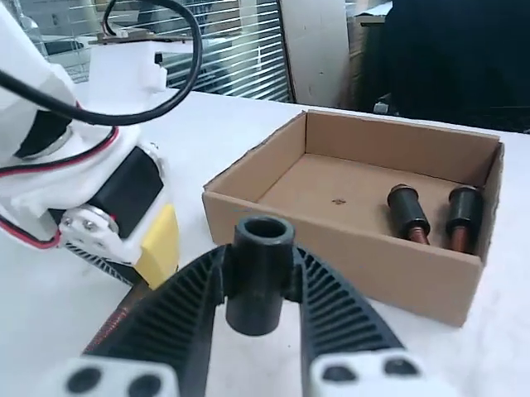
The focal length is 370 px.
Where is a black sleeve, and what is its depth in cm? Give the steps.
Position in the image: (258, 285)
Edge pixels: (256, 335), (264, 216)
Size in the image = √((264 - 256)² + (335 - 216)²) = 119 px
Actual size ≈ 4.0 cm
Depth = focal length · actual size / size in the image = 370 · 4.0 / 119 = 12.4 cm
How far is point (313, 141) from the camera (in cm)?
33.5
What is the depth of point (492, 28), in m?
0.57
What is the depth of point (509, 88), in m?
0.59
